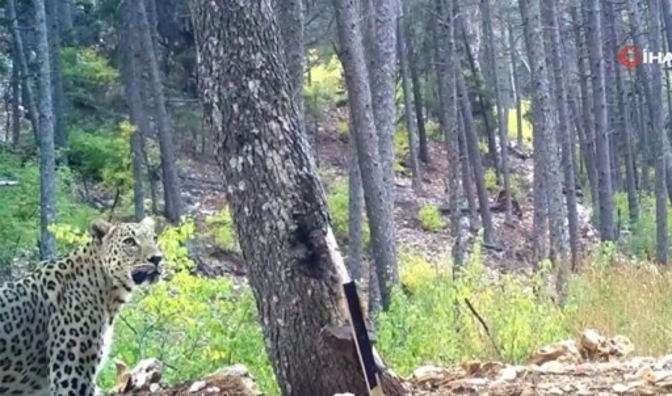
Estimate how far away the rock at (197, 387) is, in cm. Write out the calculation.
Opposite edges: (186, 392), (206, 381)
Real span ≈ 16.1 cm
Apparent span = √((206 - 186)² + (392 - 381)²) = 23 px
Focal length ≈ 1020 px
Distance from the camera = focal length × real span / apparent span = 1020 × 16.1 / 23 = 714.0 cm
